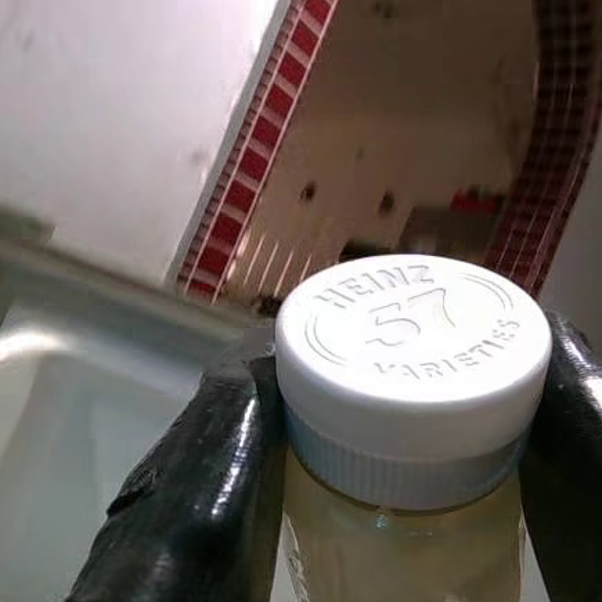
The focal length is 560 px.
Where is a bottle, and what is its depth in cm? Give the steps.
Position in the image: (414, 356)
Endpoints: (289, 457), (518, 457)
Size in the image = 518 - 289 = 229 px
True size: about 3.0 cm
Distance = focal length * true size / size in the image = 560 * 3.0 / 229 = 7.3 cm
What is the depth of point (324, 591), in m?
0.086
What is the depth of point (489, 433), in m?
0.066
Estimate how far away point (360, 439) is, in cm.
6.6
